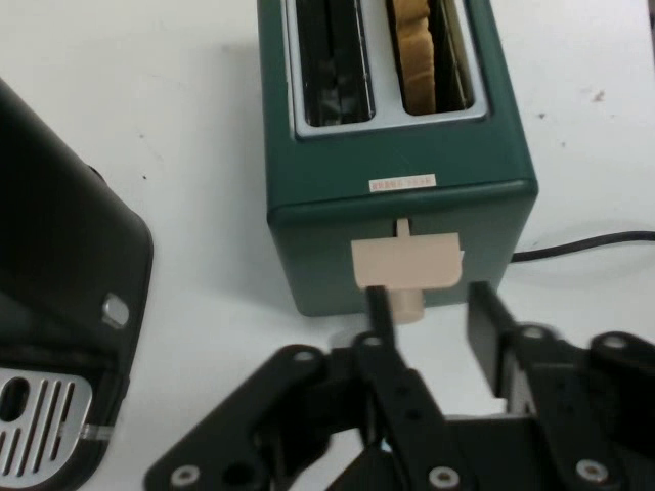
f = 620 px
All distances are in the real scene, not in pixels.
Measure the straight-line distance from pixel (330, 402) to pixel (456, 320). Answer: Approx. 28.8 cm
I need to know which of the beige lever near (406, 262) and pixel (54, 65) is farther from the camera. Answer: Pixel (54, 65)
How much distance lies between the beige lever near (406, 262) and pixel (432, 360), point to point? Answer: Approx. 14.7 cm
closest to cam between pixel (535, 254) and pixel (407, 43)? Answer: Pixel (407, 43)
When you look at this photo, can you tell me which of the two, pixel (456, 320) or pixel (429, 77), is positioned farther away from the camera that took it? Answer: Pixel (456, 320)
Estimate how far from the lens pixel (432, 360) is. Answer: Approx. 40.4 cm
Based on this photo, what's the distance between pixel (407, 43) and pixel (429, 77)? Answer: Approx. 2.1 cm
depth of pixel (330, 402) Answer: Approx. 13.9 cm
